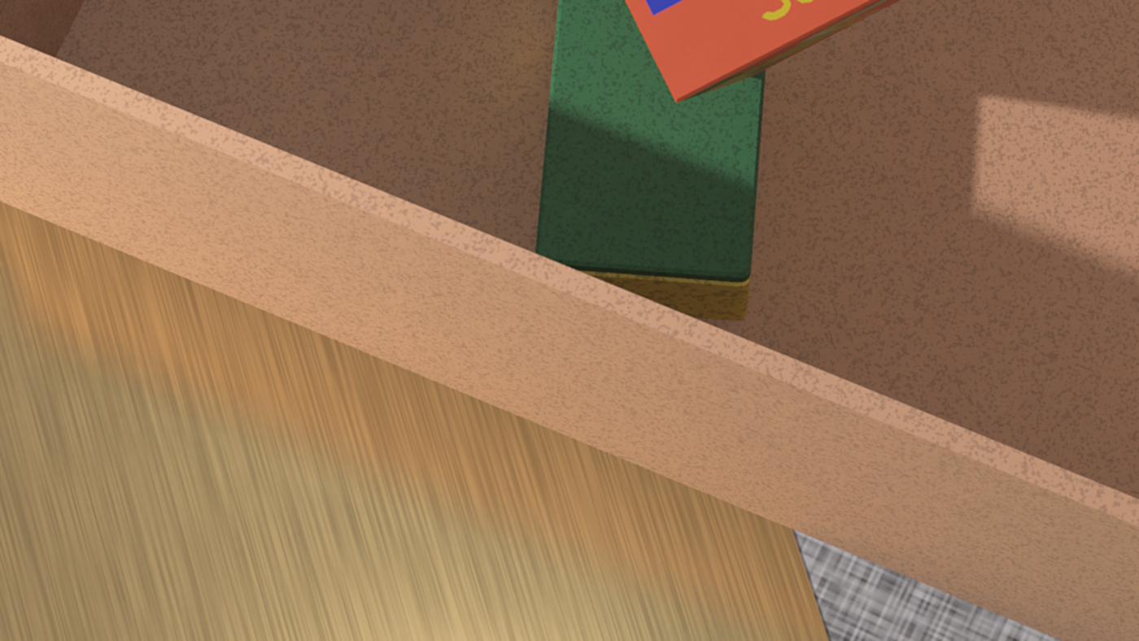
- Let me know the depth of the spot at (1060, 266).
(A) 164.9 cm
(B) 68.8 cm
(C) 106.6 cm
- C
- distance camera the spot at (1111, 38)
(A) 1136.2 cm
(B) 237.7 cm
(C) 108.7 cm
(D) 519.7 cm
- C
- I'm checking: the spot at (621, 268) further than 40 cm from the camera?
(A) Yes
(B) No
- A
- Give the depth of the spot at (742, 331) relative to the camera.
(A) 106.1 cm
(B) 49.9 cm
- A
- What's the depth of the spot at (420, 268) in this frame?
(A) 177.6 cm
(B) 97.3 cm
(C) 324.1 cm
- B
